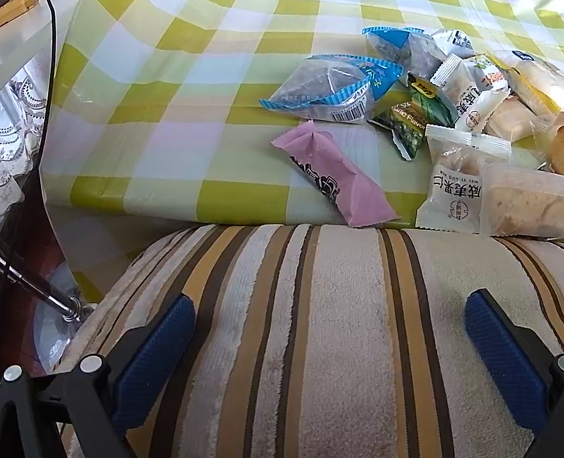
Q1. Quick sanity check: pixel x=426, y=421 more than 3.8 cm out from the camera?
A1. yep

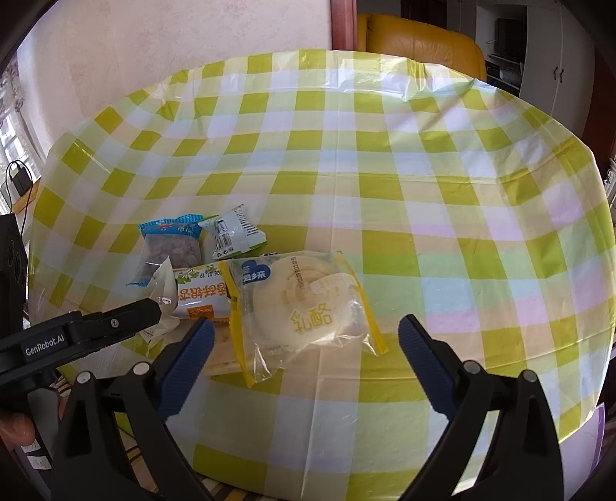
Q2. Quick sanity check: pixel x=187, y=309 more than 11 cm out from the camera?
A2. yep

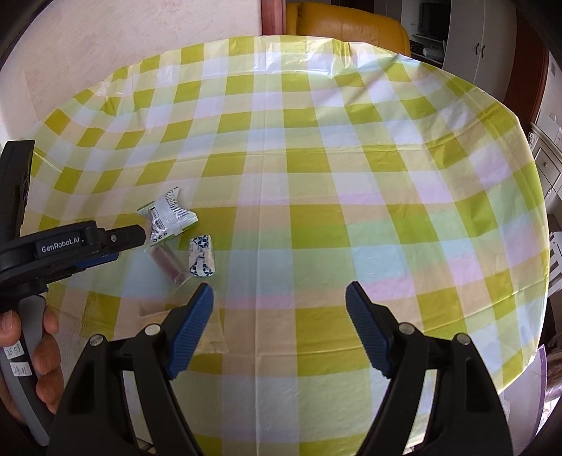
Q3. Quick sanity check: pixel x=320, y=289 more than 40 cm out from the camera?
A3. nope

